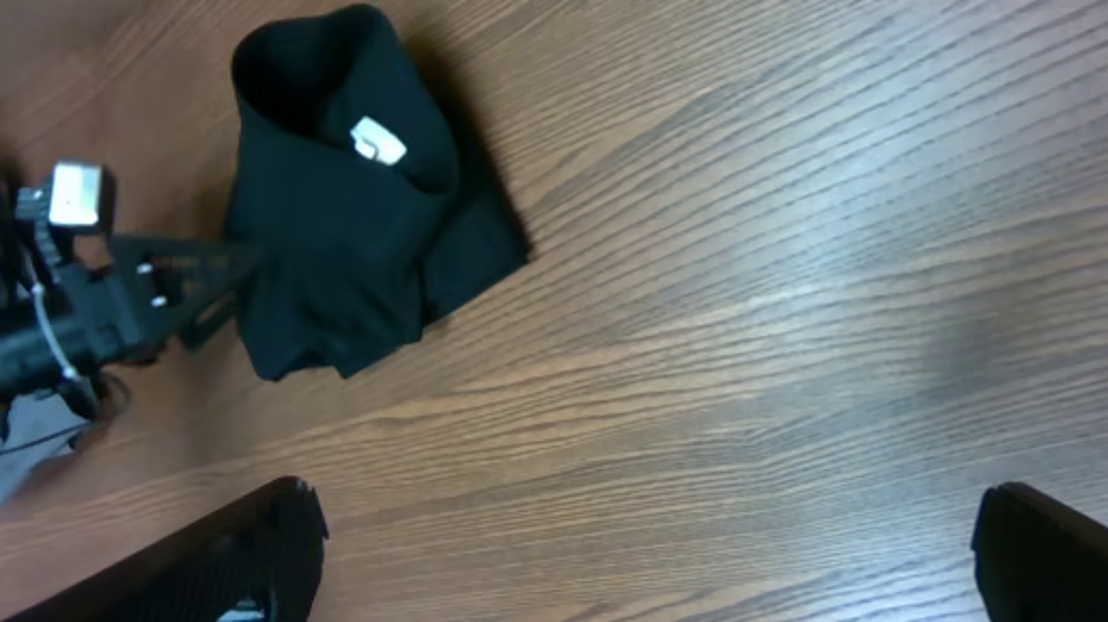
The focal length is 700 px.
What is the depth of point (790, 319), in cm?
39.5
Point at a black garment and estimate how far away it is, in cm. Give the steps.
Pixel: (388, 239)
Opposite edges: (250, 36), (410, 340)
Size in the image = √((410 − 250)² + (340 − 36)²) = 344 px
Real size ≈ 21.2 cm
Depth = focal length × real size / size in the image = 700 × 21.2 / 344 = 43.1 cm
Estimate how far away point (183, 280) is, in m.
0.42
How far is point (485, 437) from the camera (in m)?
0.48
